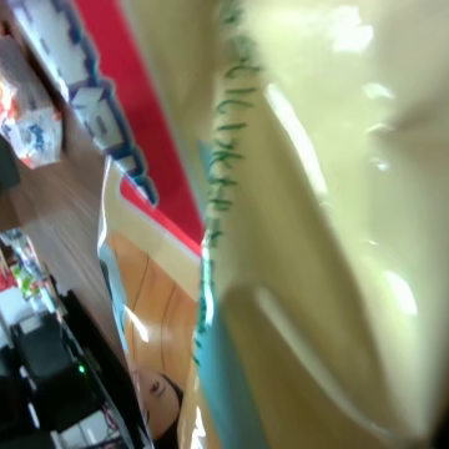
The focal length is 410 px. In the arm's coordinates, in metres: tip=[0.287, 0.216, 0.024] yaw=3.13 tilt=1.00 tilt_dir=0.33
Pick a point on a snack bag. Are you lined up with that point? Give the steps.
Snack bag: at (9, 91)
Going straight down, the gripper lands at: (297, 295)
Offset right in the picture ≈ -0.205 m
Offset up in the picture ≈ -0.007 m, ignoring height (the point only appears above the landing spot because of the viewpoint)
Picture right, in the arm's axes = (cos(yaw), sin(yaw)) = (cos(3.13), sin(3.13)) = (-1.000, 0.012)
Picture up, in the arm's axes = (-sin(yaw), cos(yaw)) = (-0.012, -1.000)
Move = offset right × picture right + offset up × picture up = -0.205 × (-1.000, 0.012) + (-0.007) × (-0.012, -1.000) = (0.205, 0.005) m
Goal = tip + move = (0.287, 0.216) + (0.205, 0.005) = (0.492, 0.221) m
Length of the move = √(0.205² + 0.005²) = 0.205 m
Lined up (within 0.02 m)? 0.205 ≥ 0.02, so no
